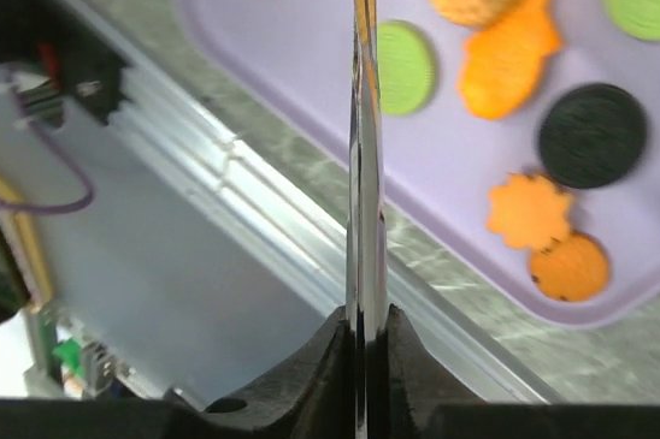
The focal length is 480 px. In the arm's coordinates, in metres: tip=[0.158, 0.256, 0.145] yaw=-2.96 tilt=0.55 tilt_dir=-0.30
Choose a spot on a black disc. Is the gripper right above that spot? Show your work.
Black disc: at (593, 134)
Where the gripper would land: (499, 165)
Error right in the image: about 0.041 m
Error up in the image: about 0.027 m
Image right, in the arm's axes = (cos(yaw), sin(yaw)) = (cos(-2.96), sin(-2.96)) = (-0.984, -0.181)
Image up, in the arm's axes = (-sin(yaw), cos(yaw)) = (0.181, -0.984)
Move = error right * image right + error up * image up = 0.041 * (-0.984, -0.181) + 0.027 * (0.181, -0.984) = (-0.035, -0.034) m
Goal = tip + move = (0.158, 0.256) + (-0.035, -0.034) = (0.123, 0.222) m
Distance to move = sqrt((-0.035)^2 + (-0.034)^2) = 0.049 m
Lined up (within 0.02 m)? 0.049 >= 0.02, so no
